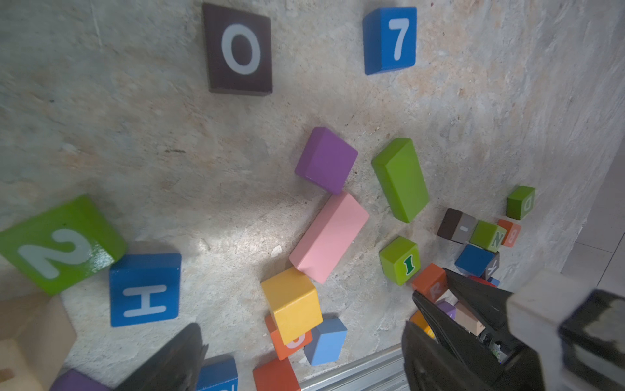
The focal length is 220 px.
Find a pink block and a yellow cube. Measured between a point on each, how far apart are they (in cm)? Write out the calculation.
Pink block: pixel (329, 236), depth ≈ 14.8 cm
Yellow cube: pixel (292, 304), depth ≈ 13.2 cm
Difference in the image plane ≈ 4.3 cm
Depth difference = 14.8 - 13.2 = 1.6 cm
Total distance = √(difference in the image plane² + depth difference²) = √(4.3² + 1.6²) = 4.6 cm
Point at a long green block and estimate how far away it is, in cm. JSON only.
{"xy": [401, 179], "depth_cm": 16.3}
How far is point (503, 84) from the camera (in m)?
0.208
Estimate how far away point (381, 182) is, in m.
0.171
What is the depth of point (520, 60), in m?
0.209
